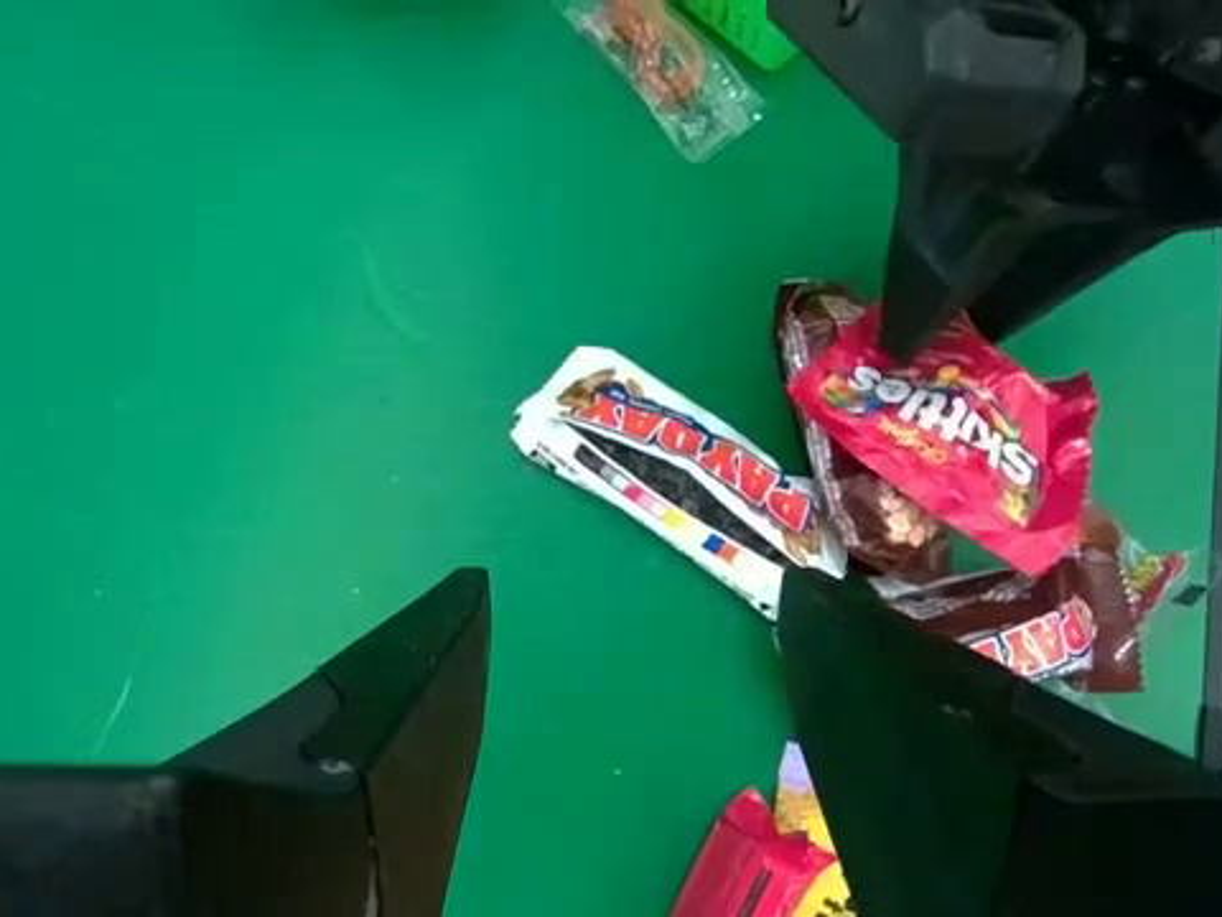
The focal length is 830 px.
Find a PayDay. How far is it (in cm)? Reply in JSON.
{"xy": [688, 480], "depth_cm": 22.5}
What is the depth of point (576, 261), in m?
0.267
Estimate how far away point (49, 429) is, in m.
0.241
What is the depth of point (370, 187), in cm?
27.0
